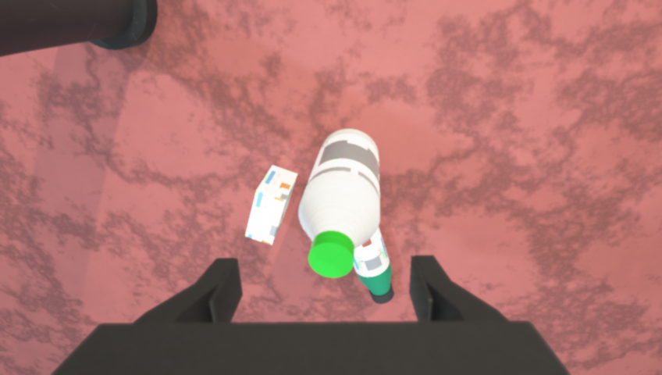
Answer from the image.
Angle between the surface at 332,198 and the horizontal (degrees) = 60 deg
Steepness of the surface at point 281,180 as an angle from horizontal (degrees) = 90 deg
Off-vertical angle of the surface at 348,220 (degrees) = 30 deg
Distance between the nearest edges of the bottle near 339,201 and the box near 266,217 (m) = 0.03 m
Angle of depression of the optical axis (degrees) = 60 deg
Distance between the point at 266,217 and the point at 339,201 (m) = 0.13 m
